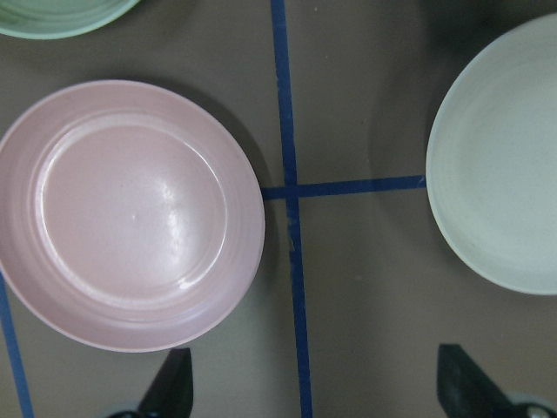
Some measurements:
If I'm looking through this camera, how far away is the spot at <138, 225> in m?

about 0.315 m

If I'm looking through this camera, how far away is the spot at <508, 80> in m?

about 0.288 m

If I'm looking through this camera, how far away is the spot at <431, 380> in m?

about 0.348 m

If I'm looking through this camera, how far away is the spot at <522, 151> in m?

about 0.302 m

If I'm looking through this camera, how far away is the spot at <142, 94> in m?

about 0.282 m

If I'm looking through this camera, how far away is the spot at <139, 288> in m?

about 0.326 m

